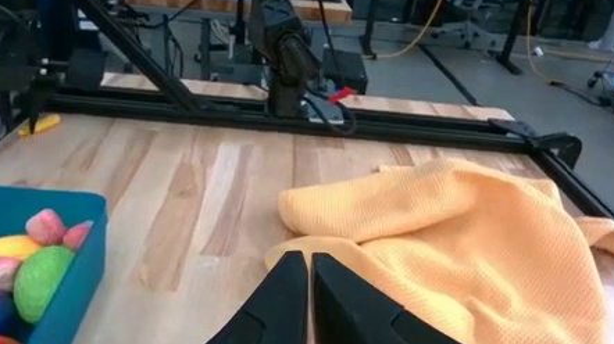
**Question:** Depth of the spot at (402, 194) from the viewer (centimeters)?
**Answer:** It's about 44.9cm away.

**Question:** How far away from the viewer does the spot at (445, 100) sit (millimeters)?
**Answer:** 3335mm or so.

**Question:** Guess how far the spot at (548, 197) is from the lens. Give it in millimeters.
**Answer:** The depth is 448mm.

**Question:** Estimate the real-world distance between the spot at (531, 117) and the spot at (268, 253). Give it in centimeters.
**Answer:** About 328.4cm, straight-line.

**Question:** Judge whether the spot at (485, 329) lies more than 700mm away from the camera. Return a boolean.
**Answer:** False

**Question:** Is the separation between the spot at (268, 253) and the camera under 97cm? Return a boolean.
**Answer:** True

